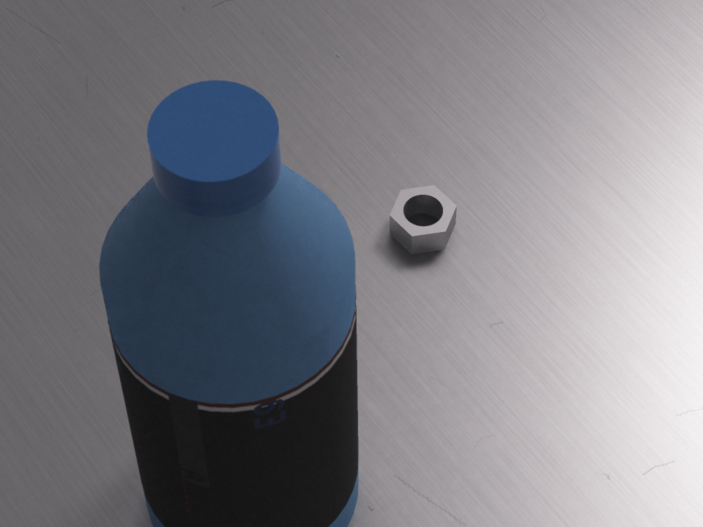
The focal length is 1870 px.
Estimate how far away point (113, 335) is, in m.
0.471
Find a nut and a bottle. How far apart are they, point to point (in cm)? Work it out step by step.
Nut: at (422, 204), depth ≈ 61.5 cm
Bottle: at (234, 323), depth ≈ 44.3 cm
Gap across the image ≈ 6.1 cm
Depth gap = 61.5 − 44.3 = 17.2 cm
Straight-line distance = √(gap across the image² + depth gap²) = √(6.1² + 17.2²) = 18.2 cm
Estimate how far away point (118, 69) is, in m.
0.657
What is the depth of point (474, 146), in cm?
63.5
